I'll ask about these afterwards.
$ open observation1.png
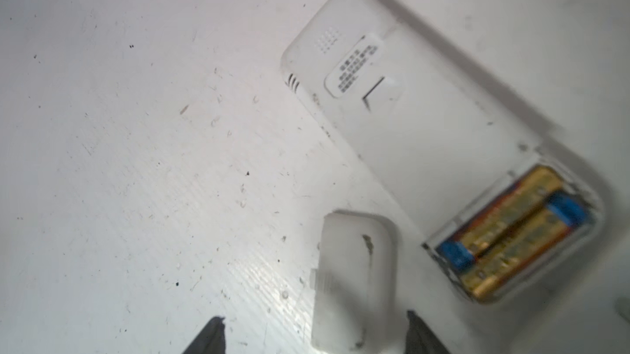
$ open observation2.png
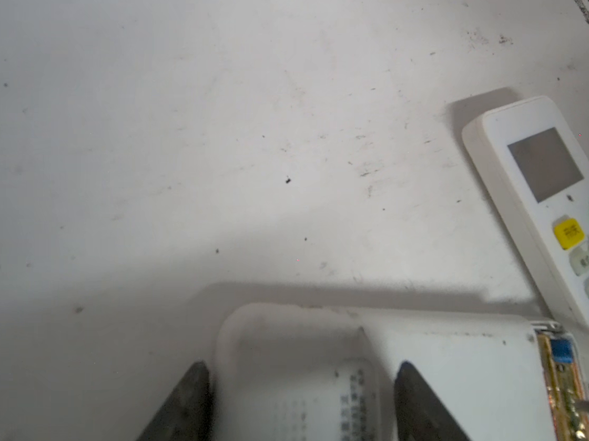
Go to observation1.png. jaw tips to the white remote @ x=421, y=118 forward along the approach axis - 0.04 m
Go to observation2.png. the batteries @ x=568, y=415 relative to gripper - 0.09 m to the right, 0.03 m down, 0.01 m forward
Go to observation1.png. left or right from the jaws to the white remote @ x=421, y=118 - right
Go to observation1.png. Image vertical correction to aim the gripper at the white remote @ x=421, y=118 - up
